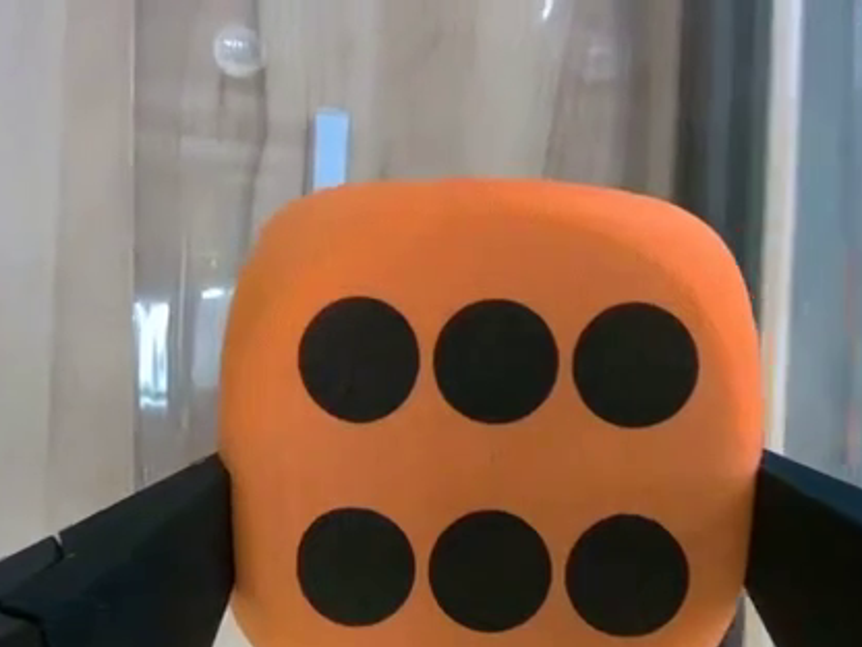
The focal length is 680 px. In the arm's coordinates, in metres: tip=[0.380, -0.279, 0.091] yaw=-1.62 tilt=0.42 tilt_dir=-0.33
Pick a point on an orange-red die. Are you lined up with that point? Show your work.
Orange-red die: at (490, 374)
Where the gripper would land: (498, 482)
Error right in the picture ≈ -0.006 m
Error up in the picture ≈ 0.018 m
Picture right, in the arm's axes = (cos(yaw), sin(yaw)) = (cos(-1.62), sin(-1.62)) = (-0.049, -0.999)
Picture up, in the arm's axes = (-sin(yaw), cos(yaw)) = (0.999, -0.049)
Move = error right * picture right + error up * picture up = -0.006 * (-0.049, -0.999) + 0.018 * (0.999, -0.049) = (0.018, 0.005) m
Goal = tip + move = (0.380, -0.279) + (0.018, 0.005) = (0.398, -0.274) m
Length of the move = sqrt(0.018^2 + 0.005^2) = 0.019 m
Lined up (within 0.02 m)? 0.019 < 0.02, so yes
